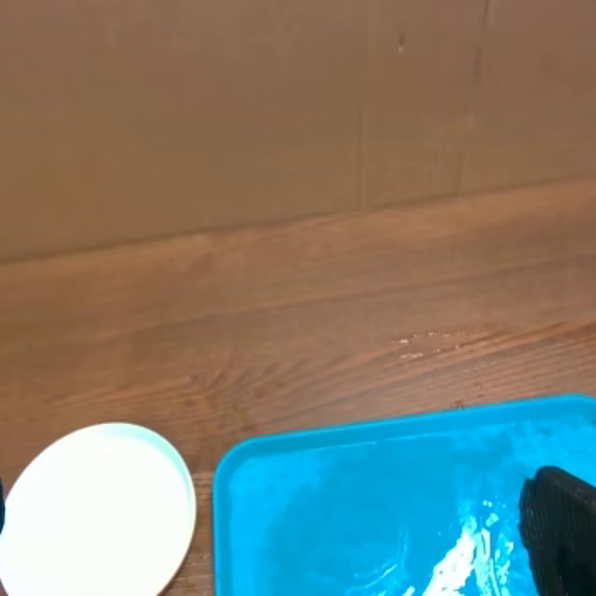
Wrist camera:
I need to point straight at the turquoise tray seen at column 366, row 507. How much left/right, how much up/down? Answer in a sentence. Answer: Centering the claw on the turquoise tray seen at column 366, row 507 means moving it 9.6 cm to the right and 32.5 cm down.
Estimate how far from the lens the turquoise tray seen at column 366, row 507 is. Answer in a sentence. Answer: The turquoise tray seen at column 366, row 507 appears at a camera distance of 50.4 cm.
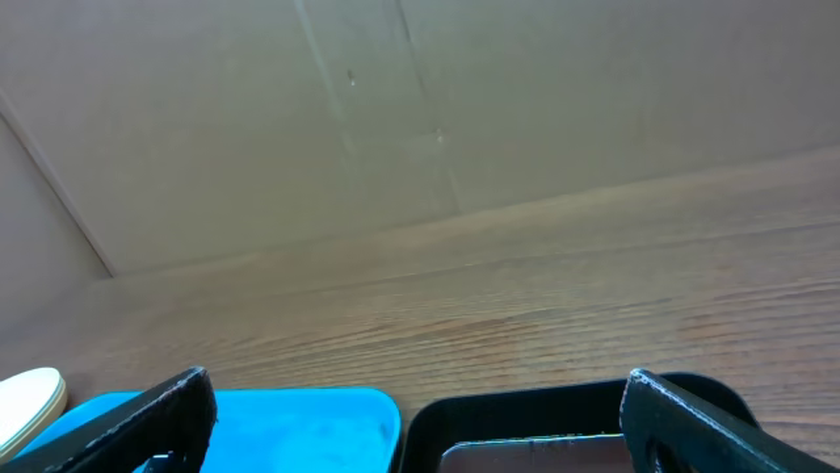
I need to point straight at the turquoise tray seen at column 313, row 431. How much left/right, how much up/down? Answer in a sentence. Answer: Centering the claw on the turquoise tray seen at column 313, row 431 means moving it 8.6 cm to the left and 22.1 cm down.
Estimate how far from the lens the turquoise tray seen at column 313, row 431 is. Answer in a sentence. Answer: The turquoise tray seen at column 313, row 431 appears at a camera distance of 34.9 cm.
